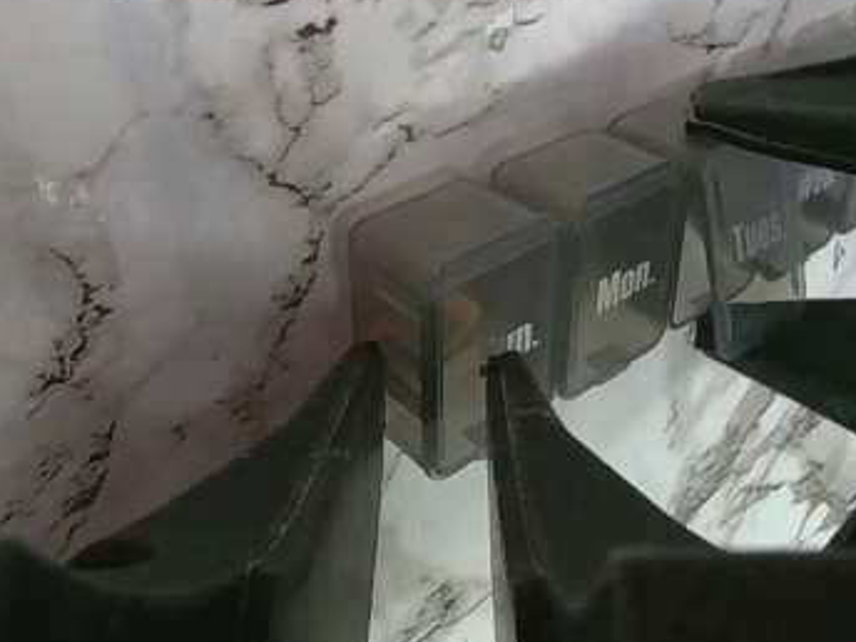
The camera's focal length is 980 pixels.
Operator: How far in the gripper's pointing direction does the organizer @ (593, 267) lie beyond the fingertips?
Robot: 1.7 cm
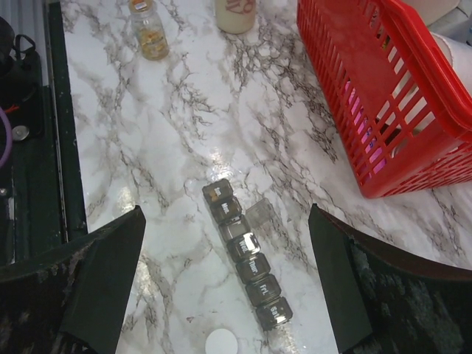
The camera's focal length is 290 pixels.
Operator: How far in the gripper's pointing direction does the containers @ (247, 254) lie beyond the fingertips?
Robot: 8.2 cm
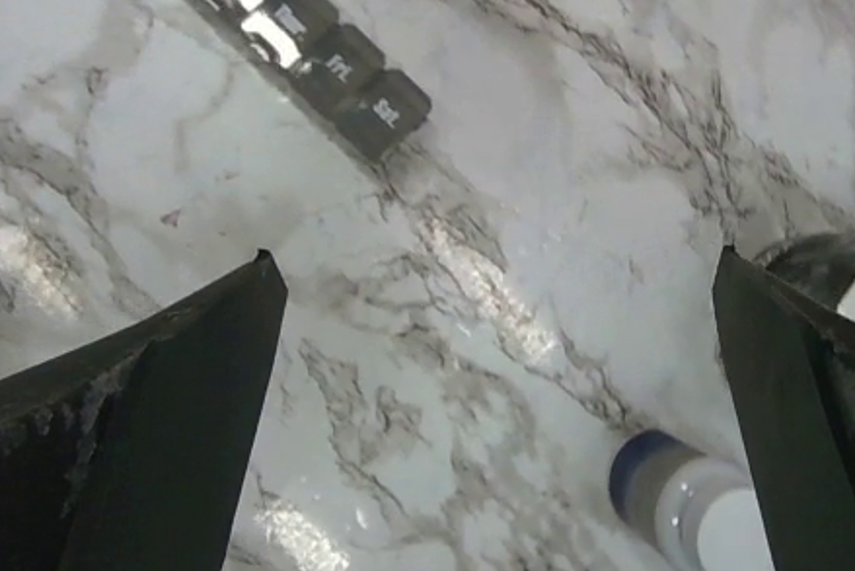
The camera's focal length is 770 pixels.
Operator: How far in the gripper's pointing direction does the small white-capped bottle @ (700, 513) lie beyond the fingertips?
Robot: 0.9 cm
